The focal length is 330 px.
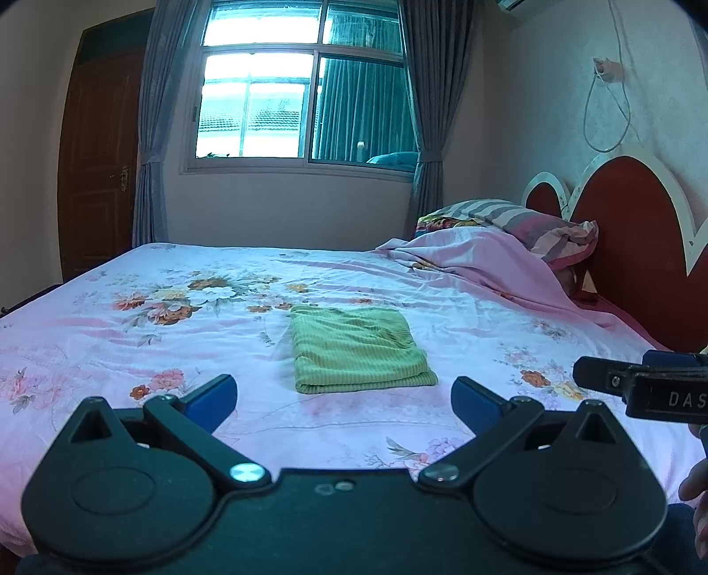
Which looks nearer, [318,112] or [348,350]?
[348,350]

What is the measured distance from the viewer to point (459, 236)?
3.561 ft

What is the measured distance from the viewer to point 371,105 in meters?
2.072

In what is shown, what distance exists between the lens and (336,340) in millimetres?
556

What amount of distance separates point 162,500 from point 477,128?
2.518 meters

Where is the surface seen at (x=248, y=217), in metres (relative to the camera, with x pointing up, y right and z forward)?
(0.536, -0.637, 2.048)

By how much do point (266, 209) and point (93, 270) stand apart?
1.302 meters

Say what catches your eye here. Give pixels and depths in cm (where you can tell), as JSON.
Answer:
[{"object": "rumpled pink blanket", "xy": [478, 261], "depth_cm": 98.5}, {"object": "brown door", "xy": [98, 159], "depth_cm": 175.2}, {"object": "striped pillow", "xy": [518, 219], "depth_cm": 104.9}, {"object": "floral bedsheet", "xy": [133, 336], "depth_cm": 54.3}, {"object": "red headboard", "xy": [637, 230]}, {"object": "green ribbed garment", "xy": [359, 352], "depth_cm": 52.8}]

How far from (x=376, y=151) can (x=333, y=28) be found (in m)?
1.070

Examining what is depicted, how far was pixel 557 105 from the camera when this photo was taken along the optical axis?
117.5cm

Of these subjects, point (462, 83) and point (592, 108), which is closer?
point (592, 108)

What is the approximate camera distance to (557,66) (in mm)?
1084

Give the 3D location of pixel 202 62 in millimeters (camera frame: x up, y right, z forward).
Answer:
(1687, -1024, 1728)

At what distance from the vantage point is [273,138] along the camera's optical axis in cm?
205.2

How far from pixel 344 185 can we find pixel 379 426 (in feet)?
6.229

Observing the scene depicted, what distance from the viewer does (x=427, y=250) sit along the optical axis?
1151mm

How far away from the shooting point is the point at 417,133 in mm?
1928
